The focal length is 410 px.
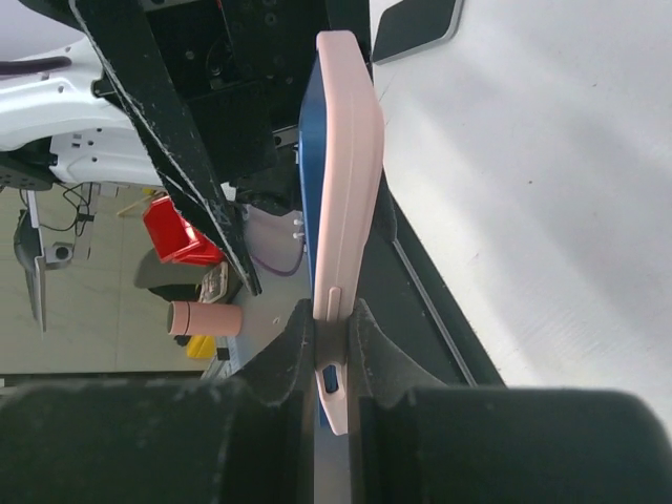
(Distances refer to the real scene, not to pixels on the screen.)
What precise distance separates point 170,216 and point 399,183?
0.565m

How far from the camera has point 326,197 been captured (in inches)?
3.76

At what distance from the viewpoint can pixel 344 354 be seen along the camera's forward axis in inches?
5.02

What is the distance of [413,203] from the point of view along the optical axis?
446 millimetres

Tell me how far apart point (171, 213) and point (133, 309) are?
2236 mm

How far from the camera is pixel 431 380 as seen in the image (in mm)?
78

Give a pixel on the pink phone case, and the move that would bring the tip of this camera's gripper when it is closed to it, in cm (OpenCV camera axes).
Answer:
(352, 158), offset (0.5, -3.9, -6.0)

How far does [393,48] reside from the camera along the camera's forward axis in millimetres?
505

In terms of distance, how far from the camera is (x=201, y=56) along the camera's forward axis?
0.181 meters

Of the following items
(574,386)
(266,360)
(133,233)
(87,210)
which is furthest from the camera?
(133,233)

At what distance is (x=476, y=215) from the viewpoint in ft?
1.218

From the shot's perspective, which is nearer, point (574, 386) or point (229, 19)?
point (229, 19)

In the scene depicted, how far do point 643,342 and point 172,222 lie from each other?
813mm

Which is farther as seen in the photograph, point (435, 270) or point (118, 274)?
point (118, 274)

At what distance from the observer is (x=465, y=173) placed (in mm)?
388

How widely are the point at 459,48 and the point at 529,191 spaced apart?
187 mm

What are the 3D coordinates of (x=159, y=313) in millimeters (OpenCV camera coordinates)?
(-1242, 390, 2844)

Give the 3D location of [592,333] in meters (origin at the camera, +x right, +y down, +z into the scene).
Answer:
(0.173, 0.051, 0.275)
